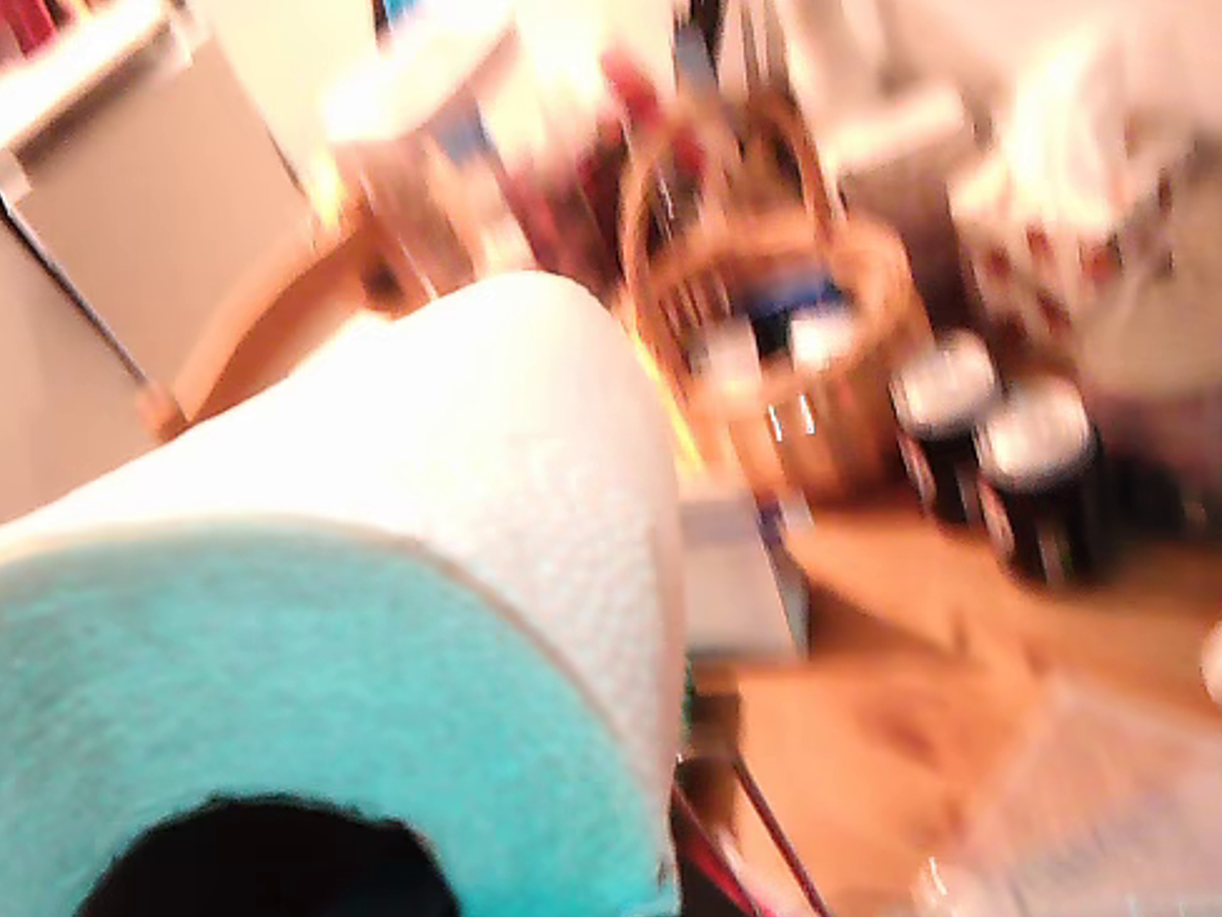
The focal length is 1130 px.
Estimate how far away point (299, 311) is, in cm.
110.1
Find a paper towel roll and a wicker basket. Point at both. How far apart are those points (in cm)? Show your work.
Paper towel roll: at (381, 595), depth: about 9.3 cm
Wicker basket: at (815, 437), depth: about 74.2 cm
Offset in the image plane: about 23.1 cm
Depth offset = 74.2 - 9.3 = 64.9 cm
Total distance = sqrt(offset in the image plane^2 + depth offset^2) = sqrt(23.1^2 + 64.9^2) = 68.9 cm
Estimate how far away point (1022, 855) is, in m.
0.594
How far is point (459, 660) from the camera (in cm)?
9.5
